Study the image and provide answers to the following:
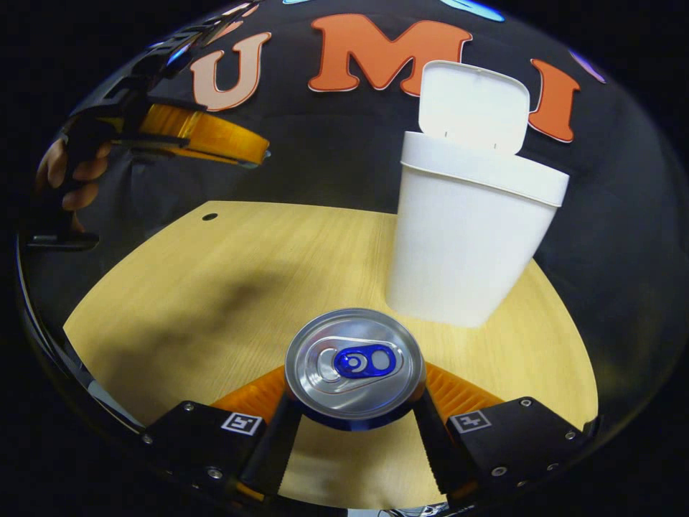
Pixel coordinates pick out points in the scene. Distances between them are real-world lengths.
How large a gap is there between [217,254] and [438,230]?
0.455 metres

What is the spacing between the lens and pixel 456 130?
0.954 ft

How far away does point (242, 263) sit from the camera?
17.17 inches

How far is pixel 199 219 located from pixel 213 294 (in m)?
0.410

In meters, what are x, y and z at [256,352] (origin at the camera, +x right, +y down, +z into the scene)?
(-0.121, 0.143, 0.271)

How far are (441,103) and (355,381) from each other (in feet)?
1.398

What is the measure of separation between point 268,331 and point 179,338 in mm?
160

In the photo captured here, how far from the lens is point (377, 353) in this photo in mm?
104

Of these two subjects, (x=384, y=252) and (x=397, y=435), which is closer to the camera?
(x=397, y=435)

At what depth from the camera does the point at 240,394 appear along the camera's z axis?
9.1 centimetres

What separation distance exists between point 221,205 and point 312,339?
2.523ft

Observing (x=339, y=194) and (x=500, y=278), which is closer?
(x=500, y=278)

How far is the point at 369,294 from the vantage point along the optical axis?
0.372m

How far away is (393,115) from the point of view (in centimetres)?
39.8

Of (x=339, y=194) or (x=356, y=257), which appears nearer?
(x=356, y=257)

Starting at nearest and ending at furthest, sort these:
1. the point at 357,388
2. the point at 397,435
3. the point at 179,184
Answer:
the point at 357,388 < the point at 397,435 < the point at 179,184

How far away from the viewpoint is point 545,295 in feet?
1.129

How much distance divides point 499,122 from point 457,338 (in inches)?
15.92

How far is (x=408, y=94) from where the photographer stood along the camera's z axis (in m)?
0.346

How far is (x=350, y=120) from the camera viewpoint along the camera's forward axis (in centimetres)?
43.2

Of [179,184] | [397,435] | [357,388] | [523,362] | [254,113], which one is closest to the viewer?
[357,388]

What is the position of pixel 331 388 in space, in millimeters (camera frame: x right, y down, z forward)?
(-7, 72, 95)

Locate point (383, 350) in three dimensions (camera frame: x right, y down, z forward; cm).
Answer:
(1.9, 5.2, 10.5)
